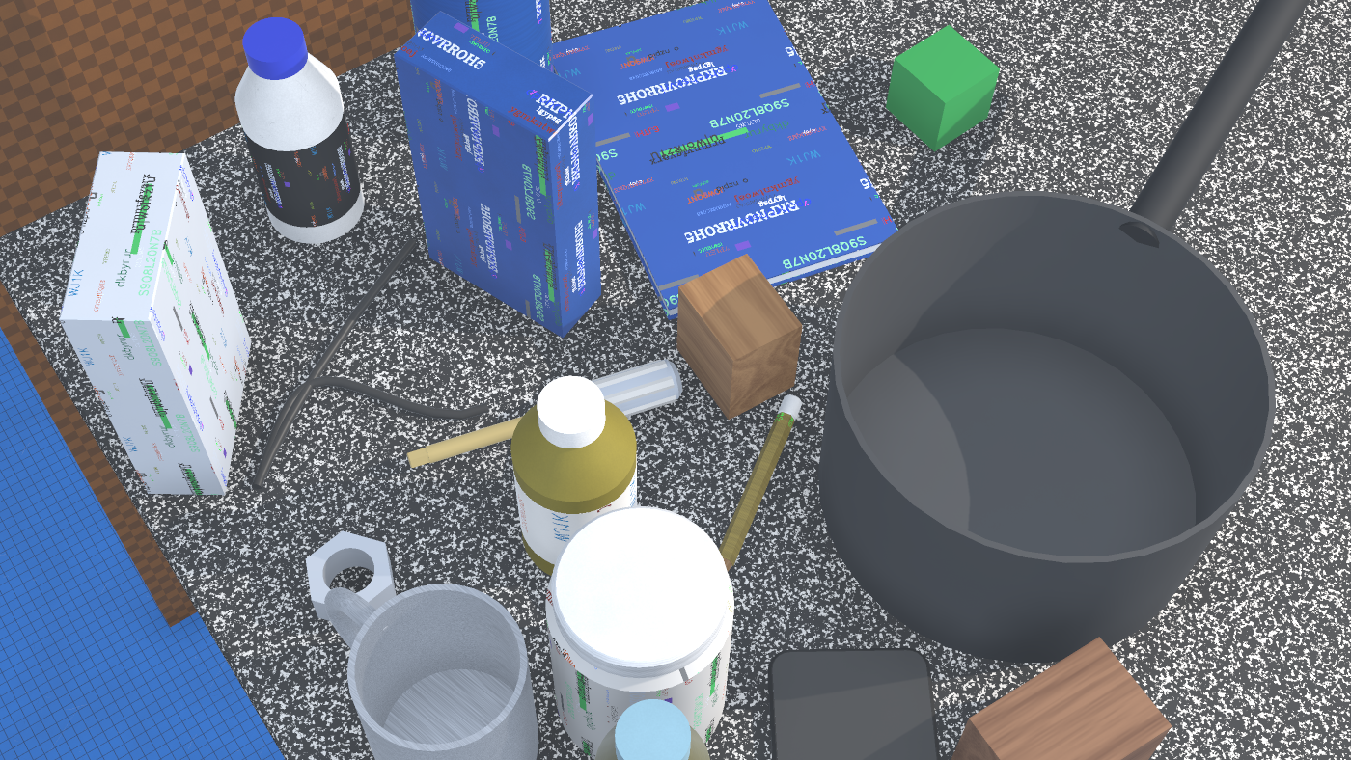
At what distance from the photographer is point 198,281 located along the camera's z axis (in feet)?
2.685

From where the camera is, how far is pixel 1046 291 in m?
0.901

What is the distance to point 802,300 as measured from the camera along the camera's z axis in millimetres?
946

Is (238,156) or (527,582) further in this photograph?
(238,156)

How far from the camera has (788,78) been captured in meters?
1.016

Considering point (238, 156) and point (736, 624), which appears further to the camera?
point (238, 156)

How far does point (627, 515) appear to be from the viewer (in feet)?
2.413

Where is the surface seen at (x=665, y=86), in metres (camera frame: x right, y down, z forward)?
(-0.006, -0.171, 1.011)

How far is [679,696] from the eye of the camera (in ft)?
2.394

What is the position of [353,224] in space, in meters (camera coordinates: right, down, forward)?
(-0.179, -0.087, 0.966)

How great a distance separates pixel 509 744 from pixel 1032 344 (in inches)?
14.33

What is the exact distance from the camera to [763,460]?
2.892ft

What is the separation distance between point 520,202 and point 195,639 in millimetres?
1066

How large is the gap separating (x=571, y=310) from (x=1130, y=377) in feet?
0.973

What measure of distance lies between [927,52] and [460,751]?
0.491 metres

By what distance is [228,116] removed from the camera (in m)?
1.286

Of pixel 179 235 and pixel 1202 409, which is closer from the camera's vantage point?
pixel 179 235
